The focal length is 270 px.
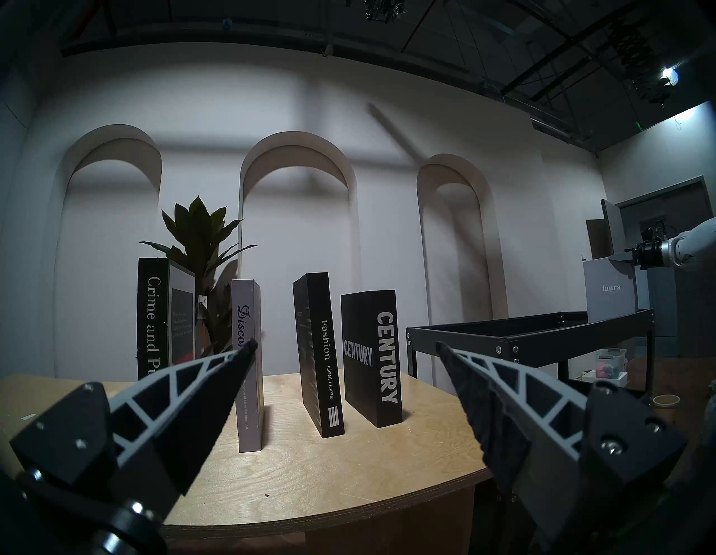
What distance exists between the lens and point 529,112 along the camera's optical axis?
2867mm

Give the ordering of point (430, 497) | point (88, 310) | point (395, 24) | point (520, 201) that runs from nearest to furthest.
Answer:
point (430, 497) < point (88, 310) < point (520, 201) < point (395, 24)

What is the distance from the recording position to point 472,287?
2333mm

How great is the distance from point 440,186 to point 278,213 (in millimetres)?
1444

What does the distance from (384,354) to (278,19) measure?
13.480 feet

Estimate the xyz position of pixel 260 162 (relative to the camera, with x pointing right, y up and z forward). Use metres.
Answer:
(-0.662, 0.834, 1.940)

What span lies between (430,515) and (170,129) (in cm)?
221.3

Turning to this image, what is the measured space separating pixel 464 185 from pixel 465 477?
2619mm

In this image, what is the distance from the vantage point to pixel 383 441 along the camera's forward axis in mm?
371

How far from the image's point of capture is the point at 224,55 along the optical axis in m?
1.770

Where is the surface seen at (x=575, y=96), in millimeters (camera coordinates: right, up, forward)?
(3735, 2976, 3595)

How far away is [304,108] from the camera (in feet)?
6.216

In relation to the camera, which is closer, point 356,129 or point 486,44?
point 356,129

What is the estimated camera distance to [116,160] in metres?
1.618

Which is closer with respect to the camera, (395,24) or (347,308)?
(347,308)

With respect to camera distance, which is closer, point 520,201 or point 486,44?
point 520,201

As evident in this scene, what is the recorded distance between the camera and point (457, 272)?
2310mm

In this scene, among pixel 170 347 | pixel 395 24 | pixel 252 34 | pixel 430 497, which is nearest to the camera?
pixel 430 497

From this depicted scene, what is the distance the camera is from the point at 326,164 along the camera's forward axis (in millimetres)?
2090

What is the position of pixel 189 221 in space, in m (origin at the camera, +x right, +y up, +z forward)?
(-0.790, 0.264, 1.267)

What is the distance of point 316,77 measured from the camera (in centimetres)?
196.5

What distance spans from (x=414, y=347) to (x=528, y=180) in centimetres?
263.4

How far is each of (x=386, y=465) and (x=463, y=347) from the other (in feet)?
0.946
